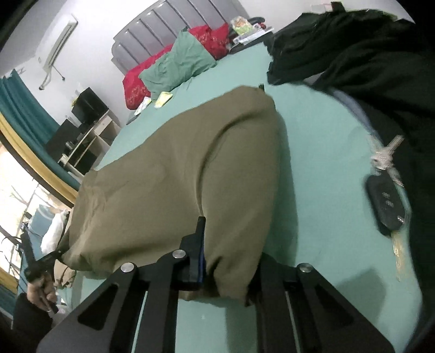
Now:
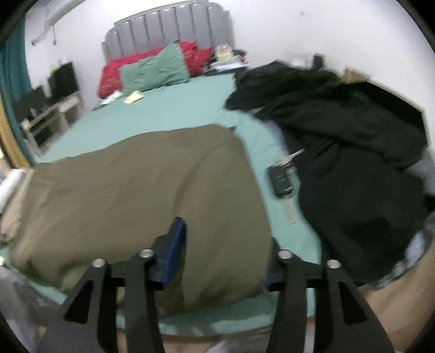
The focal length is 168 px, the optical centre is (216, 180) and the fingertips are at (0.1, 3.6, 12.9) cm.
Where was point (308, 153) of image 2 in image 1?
[411, 143]
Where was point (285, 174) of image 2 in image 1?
[394, 189]
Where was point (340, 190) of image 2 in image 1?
out of view
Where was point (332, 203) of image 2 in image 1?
out of view
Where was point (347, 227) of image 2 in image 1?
out of view
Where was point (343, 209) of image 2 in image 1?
out of view
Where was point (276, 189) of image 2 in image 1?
[382, 216]
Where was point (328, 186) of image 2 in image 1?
out of view
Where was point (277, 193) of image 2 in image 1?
[386, 225]
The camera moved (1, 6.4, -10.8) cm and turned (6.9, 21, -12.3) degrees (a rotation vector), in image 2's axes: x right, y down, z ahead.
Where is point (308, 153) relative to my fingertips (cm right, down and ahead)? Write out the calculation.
Match in image 1: (411, 143)
Lens distortion: too large to triangulate
Depth by eye ≈ 26.9 cm
Right of the camera ≈ 16.7 cm
Down from the camera ≈ -4.9 cm
Offset = (right, down, depth) − fingertips = (16.7, -4.9, 26.9) − (0.1, 3.6, 12.9) = (16.6, -8.5, 14.0) cm
Between the fingers? no
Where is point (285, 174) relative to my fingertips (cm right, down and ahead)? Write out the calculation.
Match in image 1: (394, 189)
Lens distortion: too large to triangulate
Depth by eye ≈ 27.3 cm
Right of the camera ≈ 12.0 cm
Down from the camera ≈ -1.1 cm
Offset = (right, down, depth) − fingertips = (12.0, -1.1, 27.3) − (0.1, 3.6, 12.9) = (11.9, -4.7, 14.4) cm
Between the fingers? no
